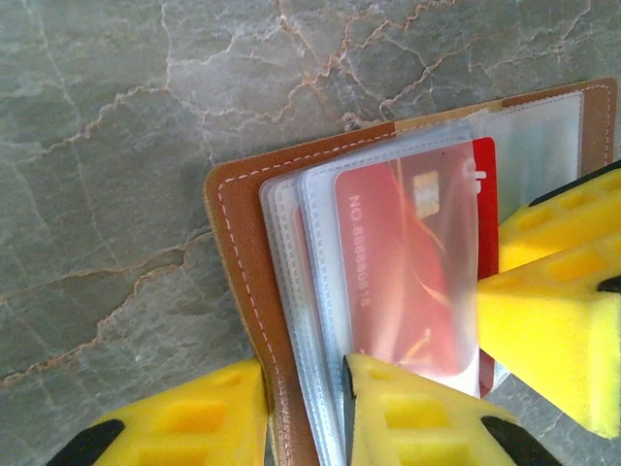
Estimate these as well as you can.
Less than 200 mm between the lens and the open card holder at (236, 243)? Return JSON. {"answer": true}
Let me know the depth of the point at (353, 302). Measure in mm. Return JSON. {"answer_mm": 90}
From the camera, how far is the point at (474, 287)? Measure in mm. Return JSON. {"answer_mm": 105}
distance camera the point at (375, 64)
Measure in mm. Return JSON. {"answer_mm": 102}
